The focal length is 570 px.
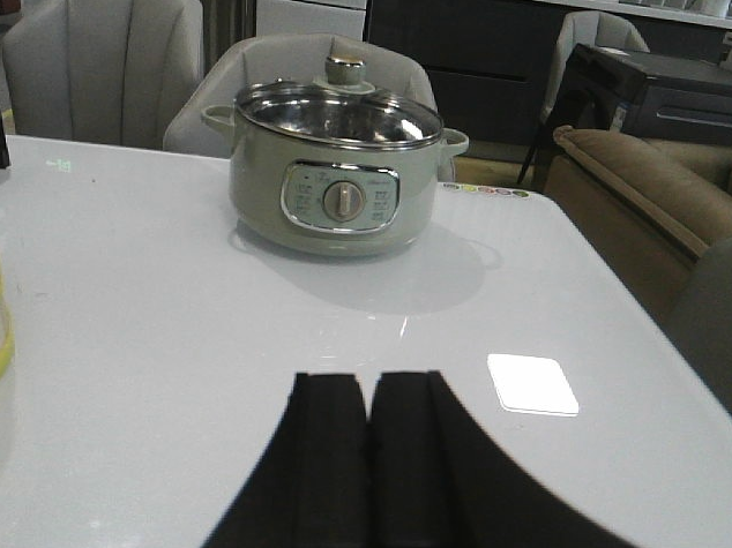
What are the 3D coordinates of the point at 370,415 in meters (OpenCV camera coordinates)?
(0.001, 0.026, 0.106)

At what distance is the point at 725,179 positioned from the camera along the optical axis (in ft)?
5.311

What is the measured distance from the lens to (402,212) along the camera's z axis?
2.005 feet

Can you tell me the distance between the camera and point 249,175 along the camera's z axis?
602 mm

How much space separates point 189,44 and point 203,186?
2.335 feet

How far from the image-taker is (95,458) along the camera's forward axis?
1.222 feet

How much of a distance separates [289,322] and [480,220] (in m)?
0.373

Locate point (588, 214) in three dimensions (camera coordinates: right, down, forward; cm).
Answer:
(58.8, -15.9, 151.4)

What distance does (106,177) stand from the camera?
29.48 inches

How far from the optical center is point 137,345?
0.472 m

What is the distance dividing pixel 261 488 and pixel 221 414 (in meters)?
0.357

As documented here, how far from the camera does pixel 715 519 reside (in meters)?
0.401

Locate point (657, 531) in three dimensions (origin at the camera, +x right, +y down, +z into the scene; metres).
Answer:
(0.194, 0.171, 0.386)

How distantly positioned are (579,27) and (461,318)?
272.1 centimetres

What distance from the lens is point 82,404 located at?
1.346 ft

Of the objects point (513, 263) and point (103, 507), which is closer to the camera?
point (103, 507)

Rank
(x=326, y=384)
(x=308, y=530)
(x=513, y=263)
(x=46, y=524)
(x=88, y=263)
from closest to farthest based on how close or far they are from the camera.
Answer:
(x=308, y=530)
(x=326, y=384)
(x=46, y=524)
(x=88, y=263)
(x=513, y=263)

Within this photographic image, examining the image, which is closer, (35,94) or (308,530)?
(308,530)

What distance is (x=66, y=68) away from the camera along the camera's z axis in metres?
1.406

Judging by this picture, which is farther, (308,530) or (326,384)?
(326,384)

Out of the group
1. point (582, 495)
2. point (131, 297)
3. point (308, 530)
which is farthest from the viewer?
point (131, 297)

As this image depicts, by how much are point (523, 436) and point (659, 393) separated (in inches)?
6.27

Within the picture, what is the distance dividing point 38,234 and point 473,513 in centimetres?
64.1
